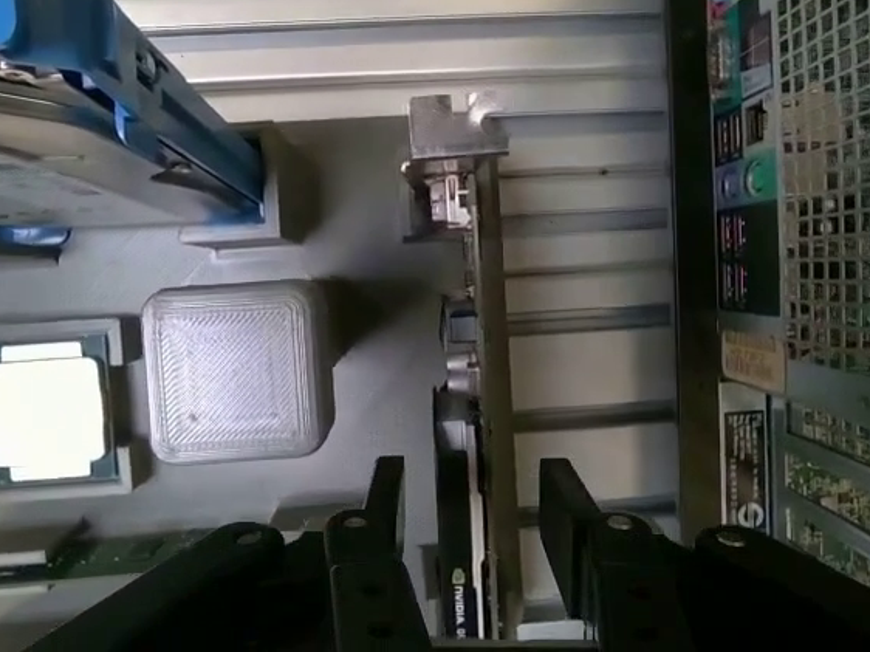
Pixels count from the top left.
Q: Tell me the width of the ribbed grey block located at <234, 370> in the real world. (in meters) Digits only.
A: 0.029
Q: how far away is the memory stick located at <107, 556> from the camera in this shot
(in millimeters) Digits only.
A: 222
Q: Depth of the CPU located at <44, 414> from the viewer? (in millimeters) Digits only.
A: 216
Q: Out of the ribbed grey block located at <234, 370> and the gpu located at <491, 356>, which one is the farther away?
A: gpu
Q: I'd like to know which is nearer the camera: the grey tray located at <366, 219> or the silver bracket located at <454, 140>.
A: silver bracket
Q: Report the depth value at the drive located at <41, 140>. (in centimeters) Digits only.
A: 11.0
